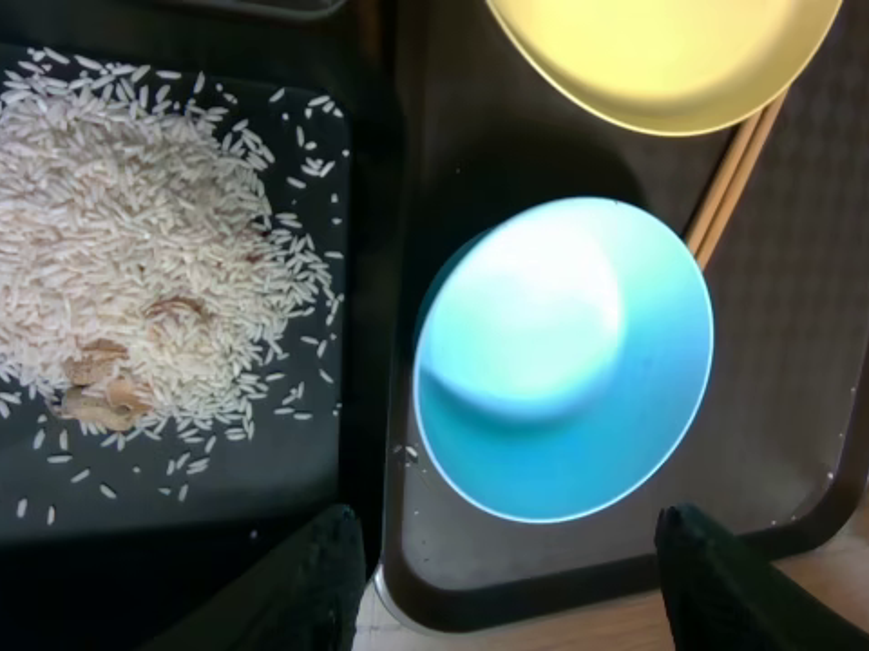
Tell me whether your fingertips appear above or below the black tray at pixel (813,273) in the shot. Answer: In the shot, the fingertips are below the black tray at pixel (813,273).
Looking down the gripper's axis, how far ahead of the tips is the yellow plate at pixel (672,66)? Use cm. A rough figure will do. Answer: 20 cm forward.
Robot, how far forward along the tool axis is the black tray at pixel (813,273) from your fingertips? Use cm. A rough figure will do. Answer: 22 cm in the pointing direction.
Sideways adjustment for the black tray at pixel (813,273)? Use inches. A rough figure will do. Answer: Probably 6 in right.
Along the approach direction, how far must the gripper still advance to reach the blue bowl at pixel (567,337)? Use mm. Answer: Approximately 155 mm.
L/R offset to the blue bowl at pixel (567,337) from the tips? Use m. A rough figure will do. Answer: My estimate is 0.03 m right.
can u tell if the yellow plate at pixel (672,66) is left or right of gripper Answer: I'd say right.
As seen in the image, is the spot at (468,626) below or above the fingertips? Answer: The spot at (468,626) appears below the fingertips in the image.
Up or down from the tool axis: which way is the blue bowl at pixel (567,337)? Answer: Move the gripper down.
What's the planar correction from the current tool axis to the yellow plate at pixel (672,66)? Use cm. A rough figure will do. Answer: It's 7 cm right and 6 cm up.
